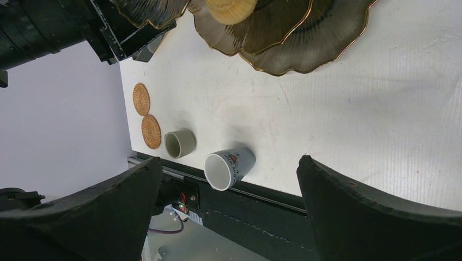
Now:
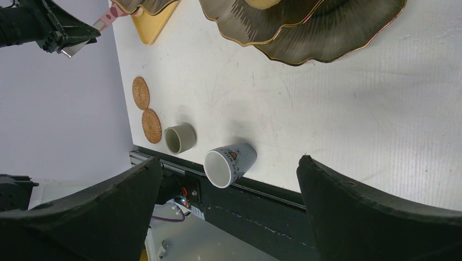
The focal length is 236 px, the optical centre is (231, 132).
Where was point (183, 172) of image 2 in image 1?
[182, 177]
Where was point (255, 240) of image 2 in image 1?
[253, 244]
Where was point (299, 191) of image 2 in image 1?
[298, 192]
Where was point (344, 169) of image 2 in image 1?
[340, 171]
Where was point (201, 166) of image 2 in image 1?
[201, 170]
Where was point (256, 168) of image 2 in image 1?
[255, 172]
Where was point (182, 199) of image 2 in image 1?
[180, 205]
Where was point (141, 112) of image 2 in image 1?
[141, 118]
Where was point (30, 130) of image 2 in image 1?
[29, 134]
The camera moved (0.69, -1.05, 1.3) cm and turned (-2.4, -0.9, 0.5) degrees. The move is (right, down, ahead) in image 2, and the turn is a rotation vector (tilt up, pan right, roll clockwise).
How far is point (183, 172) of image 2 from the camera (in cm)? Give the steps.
In image 1: (182, 177)
Lens distortion: small
With the camera's turn undone = (182, 177) rotated by (2.4, 0.9, -0.5) degrees = (187, 167)
Parallax in y = 167 − 172 = -5 px, too small to triangulate
Depth ≈ 65.4 cm
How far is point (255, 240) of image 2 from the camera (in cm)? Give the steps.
In image 1: (253, 244)
Lens distortion: small
With the camera's turn undone = (253, 244) rotated by (2.4, 0.9, -0.5) degrees = (257, 232)
Parallax in y = 232 − 240 = -8 px, too small to triangulate
Depth ≈ 51.3 cm
